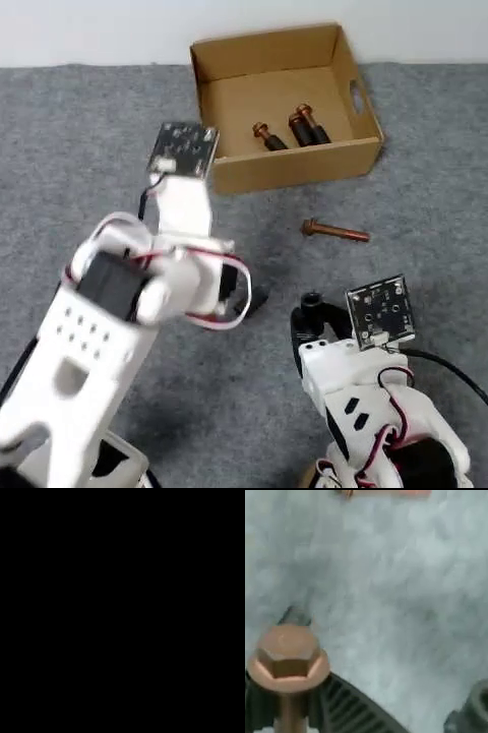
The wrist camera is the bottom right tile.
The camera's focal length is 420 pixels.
What's the depth of the surface at (391, 508) in this frame?
about 32.2 centimetres
What's the camera's distance to the held bolt at (287, 660)?
about 11.1 centimetres
Say the depth of the surface at (267, 644).
about 11.3 centimetres
Which is the more faraway one, the surface at (296, 694) or the surface at (451, 616)?
the surface at (451, 616)
Looking at this photo, is the surface at (285, 704) or the surface at (307, 515) farther from where the picture was taken?
the surface at (307, 515)
How far back from the lens is the surface at (382, 730)?
about 9.9 centimetres
Give an estimate of the distance between the surface at (451, 616) and the held bolt at (287, 660).
about 23.1 centimetres
What's the straight distance from the surface at (391, 508) over to the surface at (296, 694)?
about 23.6 centimetres
